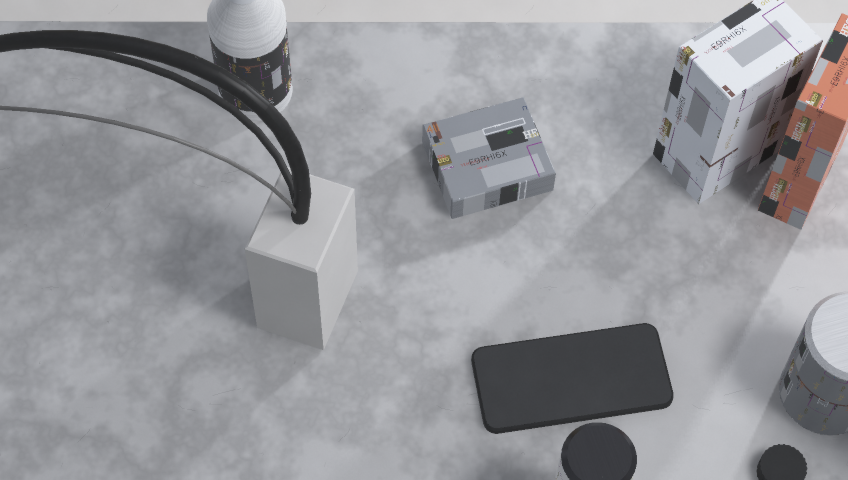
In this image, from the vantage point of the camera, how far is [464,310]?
1.436 metres

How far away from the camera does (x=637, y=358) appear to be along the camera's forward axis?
55.45 inches

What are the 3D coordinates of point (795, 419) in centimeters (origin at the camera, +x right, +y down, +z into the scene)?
(29.0, 14.0, 138.6)

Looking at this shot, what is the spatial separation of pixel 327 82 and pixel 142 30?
0.172 metres

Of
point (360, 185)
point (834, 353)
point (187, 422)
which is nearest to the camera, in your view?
point (834, 353)

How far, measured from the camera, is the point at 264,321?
1.408 meters

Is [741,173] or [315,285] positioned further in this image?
[741,173]

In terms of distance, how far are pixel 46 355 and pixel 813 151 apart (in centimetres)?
62.3

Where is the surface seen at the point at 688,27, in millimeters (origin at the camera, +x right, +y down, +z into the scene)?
(234, -188, 1571)

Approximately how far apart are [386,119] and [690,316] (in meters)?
0.309

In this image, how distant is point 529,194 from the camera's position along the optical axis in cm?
148.2

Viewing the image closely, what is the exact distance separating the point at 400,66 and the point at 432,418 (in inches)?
13.05

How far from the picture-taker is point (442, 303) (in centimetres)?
143.9

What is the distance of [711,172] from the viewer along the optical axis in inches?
56.84

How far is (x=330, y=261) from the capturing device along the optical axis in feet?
4.368

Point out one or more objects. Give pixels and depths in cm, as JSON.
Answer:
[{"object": "phone", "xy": [571, 378], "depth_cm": 139.9}]

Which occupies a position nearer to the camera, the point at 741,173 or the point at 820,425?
the point at 820,425

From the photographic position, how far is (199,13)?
2386 mm
